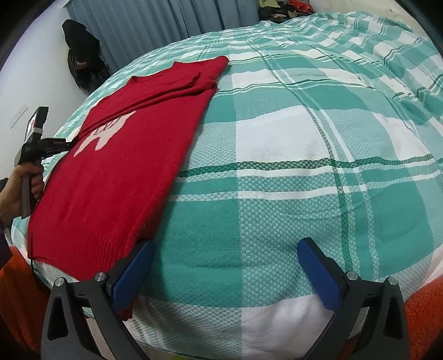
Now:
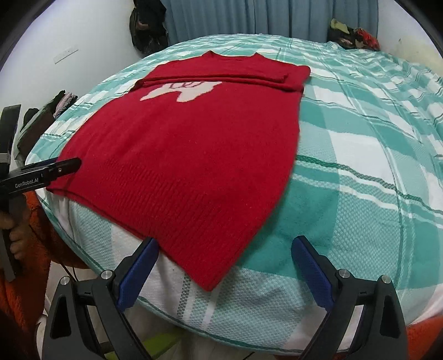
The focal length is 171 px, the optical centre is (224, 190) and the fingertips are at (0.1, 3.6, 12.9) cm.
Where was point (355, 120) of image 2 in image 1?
[276, 94]
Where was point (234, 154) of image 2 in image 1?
[128, 194]
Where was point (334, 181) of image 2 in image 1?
[230, 189]
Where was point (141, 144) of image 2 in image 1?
[73, 204]
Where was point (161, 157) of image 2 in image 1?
[84, 212]
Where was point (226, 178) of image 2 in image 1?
[121, 221]
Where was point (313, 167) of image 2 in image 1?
[204, 178]
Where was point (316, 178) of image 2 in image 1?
[208, 191]
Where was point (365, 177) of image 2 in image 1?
[279, 166]
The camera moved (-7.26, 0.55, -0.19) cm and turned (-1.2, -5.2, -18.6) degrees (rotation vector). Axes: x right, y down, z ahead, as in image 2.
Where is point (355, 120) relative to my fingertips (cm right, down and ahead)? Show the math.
Match in image 1: (276, 94)
Lens distortion: too large to triangulate
Depth ≈ 18.1 cm
Right of the camera ≈ 19.6 cm
Down from the camera ≈ -10.4 cm
From the fingertips = (right, down, depth) − fingertips = (19.6, -10.4, 18.1) − (0.1, 3.6, 12.9) = (19.5, -14.0, 5.2) cm
Would the fingertips close on that exact spot? no
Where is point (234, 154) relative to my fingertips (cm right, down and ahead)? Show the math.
Match in image 1: (128, 194)
Lens distortion: too large to triangulate
Depth ≈ 13.5 cm
Right of the camera = (x − centre x) × depth / focal length = (234 − 224) × 13.5 / 171 = 0.8 cm
Down from the camera = (y − centre y) × depth / focal length = (154 − 190) × 13.5 / 171 = -2.8 cm
From the fingertips = (right, down, depth) − fingertips = (0.8, -2.8, 13.5) − (0.1, 3.6, 12.9) = (0.7, -6.4, 0.6) cm
Would the fingertips close on that exact spot? no
